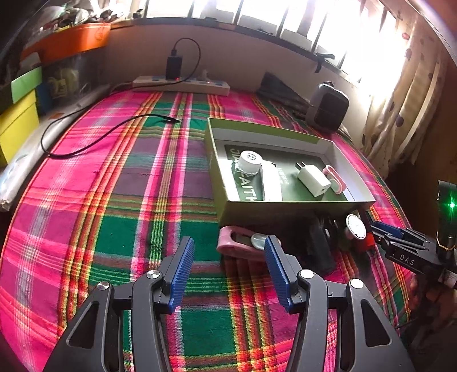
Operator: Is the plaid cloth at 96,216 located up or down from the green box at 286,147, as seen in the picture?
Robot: down
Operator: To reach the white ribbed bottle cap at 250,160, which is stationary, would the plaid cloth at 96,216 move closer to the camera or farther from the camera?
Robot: farther
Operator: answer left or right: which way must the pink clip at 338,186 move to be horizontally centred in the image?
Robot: left
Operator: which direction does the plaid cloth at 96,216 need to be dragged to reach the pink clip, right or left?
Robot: right
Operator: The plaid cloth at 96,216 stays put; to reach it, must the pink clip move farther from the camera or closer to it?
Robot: closer
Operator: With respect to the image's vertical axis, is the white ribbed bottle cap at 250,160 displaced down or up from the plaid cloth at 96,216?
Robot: up
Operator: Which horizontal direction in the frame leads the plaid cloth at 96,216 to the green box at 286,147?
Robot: right
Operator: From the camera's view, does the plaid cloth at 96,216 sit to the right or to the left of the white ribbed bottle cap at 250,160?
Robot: left
